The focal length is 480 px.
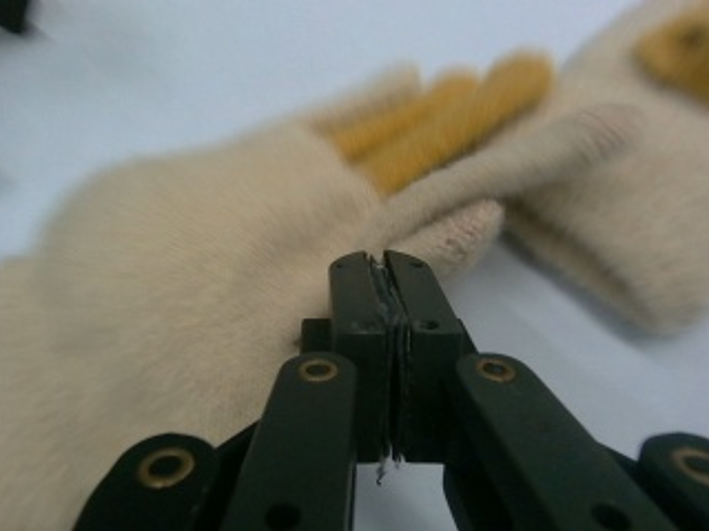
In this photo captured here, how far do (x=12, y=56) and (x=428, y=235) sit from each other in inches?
7.98

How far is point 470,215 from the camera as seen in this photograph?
0.106 meters

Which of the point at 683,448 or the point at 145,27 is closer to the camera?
the point at 683,448

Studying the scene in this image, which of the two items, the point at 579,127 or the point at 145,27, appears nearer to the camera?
the point at 579,127

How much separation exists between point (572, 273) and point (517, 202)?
0.023m

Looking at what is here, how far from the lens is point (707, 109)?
0.448 feet

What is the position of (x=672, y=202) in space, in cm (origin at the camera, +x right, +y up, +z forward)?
(7.7, 1.5, 11.9)

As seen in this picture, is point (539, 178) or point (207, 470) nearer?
point (207, 470)

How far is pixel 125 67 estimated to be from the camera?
19.1cm

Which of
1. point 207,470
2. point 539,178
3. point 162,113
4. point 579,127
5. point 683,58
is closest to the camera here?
point 207,470

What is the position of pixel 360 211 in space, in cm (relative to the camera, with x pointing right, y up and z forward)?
(0.1, 1.5, 13.1)

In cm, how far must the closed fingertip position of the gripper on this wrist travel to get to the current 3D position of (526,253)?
5.2

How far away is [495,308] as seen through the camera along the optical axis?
0.431ft

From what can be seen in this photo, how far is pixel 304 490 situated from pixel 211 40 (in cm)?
19.6

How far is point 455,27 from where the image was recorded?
193 millimetres

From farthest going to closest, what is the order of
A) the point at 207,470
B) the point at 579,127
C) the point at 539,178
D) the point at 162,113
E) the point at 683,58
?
the point at 162,113
the point at 683,58
the point at 539,178
the point at 579,127
the point at 207,470

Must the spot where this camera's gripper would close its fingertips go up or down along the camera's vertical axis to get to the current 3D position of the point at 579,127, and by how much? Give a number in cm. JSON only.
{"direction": "up", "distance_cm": 3.4}

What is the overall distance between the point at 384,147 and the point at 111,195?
0.287 feet

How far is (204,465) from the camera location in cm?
5.3

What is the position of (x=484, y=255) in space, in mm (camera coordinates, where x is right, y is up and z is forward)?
(37, 3, 139)

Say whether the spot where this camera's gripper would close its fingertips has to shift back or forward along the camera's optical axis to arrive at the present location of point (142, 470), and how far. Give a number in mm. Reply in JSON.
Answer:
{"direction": "back", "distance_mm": 61}

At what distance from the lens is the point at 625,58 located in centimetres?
14.7

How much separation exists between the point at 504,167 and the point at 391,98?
0.075 metres

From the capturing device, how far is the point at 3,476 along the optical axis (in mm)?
97

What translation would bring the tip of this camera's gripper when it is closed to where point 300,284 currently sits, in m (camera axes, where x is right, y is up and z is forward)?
(-0.018, 0.002, 0.009)

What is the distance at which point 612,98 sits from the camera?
139 mm

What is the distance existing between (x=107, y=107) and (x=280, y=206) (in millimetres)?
98
